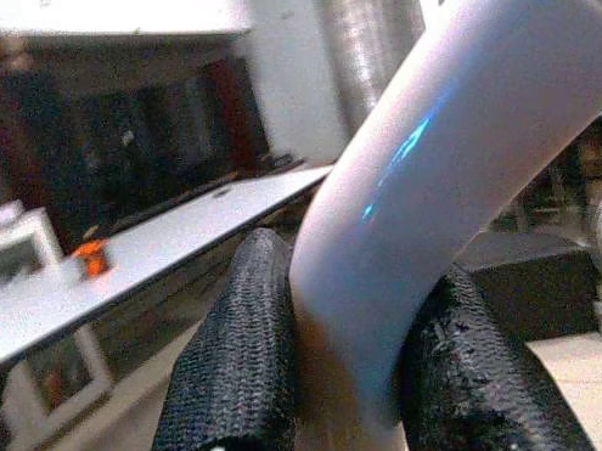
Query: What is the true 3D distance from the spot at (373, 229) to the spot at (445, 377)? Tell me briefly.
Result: Around 2.1 centimeters, point to point.
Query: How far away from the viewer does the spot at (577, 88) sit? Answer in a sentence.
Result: The spot at (577, 88) sits about 6.4 centimeters away.
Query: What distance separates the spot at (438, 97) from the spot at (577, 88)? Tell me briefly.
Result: Just about 1.8 centimeters.
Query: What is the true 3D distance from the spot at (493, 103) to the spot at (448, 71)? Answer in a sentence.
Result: My estimate is 0.7 centimeters.
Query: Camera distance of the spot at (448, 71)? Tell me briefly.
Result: Estimated at 6.4 centimeters.
